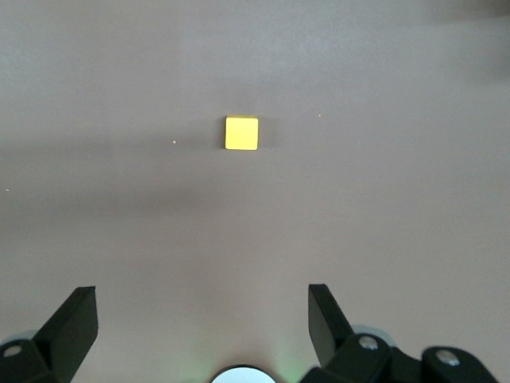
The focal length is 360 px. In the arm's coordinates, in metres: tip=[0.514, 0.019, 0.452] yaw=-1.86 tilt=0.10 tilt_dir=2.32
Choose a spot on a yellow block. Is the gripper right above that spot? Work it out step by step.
Yellow block: pixel (241, 132)
Spot straight below the gripper: (230, 146)
Error right in the image ≈ 0.018 m
Error up in the image ≈ 0.022 m
Image right, in the arm's axes = (cos(yaw), sin(yaw)) = (cos(-1.86), sin(-1.86)) = (-0.285, -0.958)
Image up, in the arm's axes = (-sin(yaw), cos(yaw)) = (0.958, -0.285)
Move = error right × image right + error up × image up = 0.018 × (-0.285, -0.958) + 0.022 × (0.958, -0.285) = (0.016, -0.024) m
New position = tip + move = (0.514, 0.019) + (0.016, -0.024) = (0.530, -0.005) m
Distance to move = √(0.016² + (-0.024)²) = 0.029 m
Lined up (within 0.02 m)? 0.029 ≥ 0.02, so no
